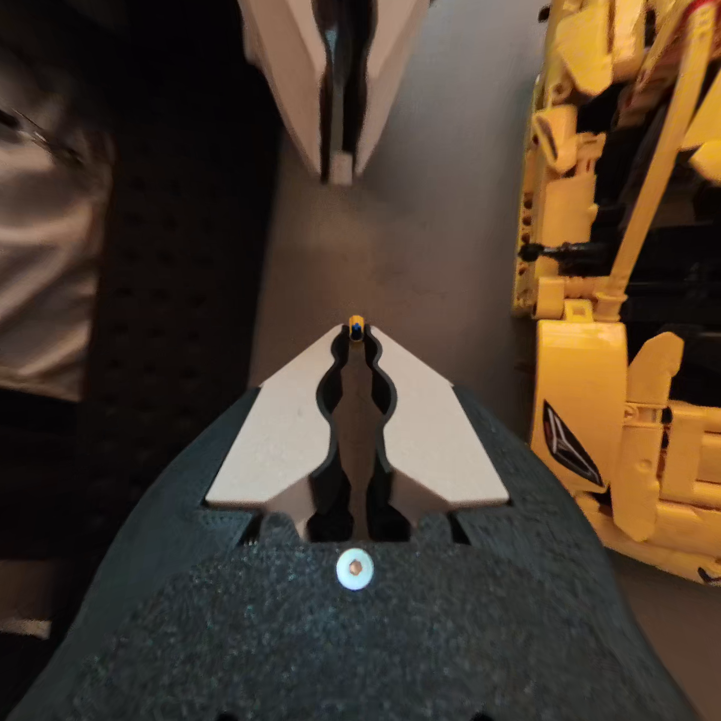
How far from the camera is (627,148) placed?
0.11 metres

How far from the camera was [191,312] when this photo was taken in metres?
0.17

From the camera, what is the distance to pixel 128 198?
0.18 metres

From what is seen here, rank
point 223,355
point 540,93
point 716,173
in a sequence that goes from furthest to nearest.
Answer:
point 223,355
point 540,93
point 716,173

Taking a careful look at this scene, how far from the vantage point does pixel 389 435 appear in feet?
0.26

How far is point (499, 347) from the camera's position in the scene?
0.482 feet

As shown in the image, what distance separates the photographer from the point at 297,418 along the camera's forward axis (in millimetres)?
84

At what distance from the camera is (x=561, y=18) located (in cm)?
10.9

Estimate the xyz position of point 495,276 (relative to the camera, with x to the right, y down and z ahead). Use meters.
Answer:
(0.066, -0.041, 0.149)

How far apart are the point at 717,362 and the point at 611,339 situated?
0.03 m

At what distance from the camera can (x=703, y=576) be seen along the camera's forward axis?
101 millimetres

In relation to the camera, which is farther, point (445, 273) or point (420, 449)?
point (445, 273)

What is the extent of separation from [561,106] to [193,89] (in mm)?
193

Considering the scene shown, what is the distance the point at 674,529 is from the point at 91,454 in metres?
0.27

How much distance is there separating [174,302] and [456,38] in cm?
20.8

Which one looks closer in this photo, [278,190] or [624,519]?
[624,519]

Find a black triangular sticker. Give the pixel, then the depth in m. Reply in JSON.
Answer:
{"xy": [571, 448], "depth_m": 0.097}

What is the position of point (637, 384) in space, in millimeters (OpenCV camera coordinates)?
(87, 8, 95)
